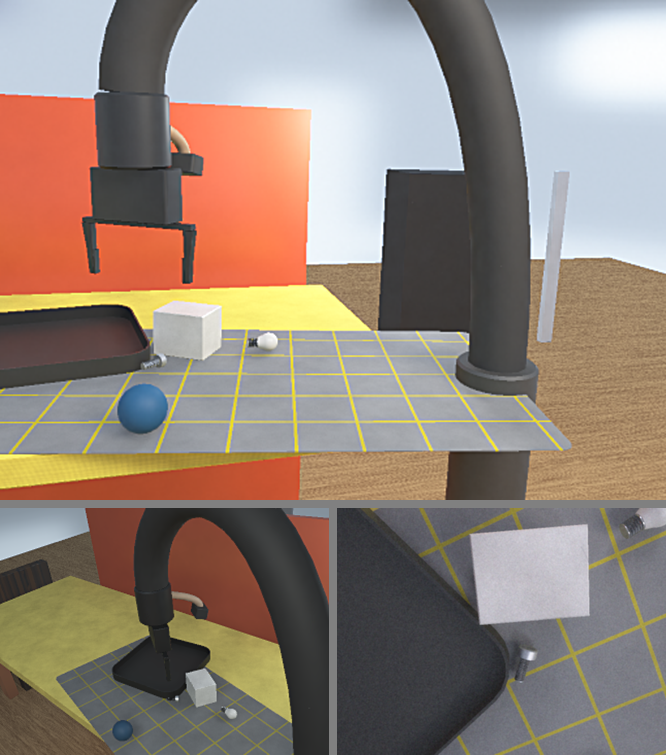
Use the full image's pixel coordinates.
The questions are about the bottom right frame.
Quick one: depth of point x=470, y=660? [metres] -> 0.218 m
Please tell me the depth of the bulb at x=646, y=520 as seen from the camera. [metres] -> 0.175 m
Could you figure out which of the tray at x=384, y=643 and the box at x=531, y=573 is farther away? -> the tray
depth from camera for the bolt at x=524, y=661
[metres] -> 0.208 m
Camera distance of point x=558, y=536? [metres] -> 0.146 m
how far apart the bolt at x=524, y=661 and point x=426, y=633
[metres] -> 0.077 m
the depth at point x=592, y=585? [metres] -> 0.203 m
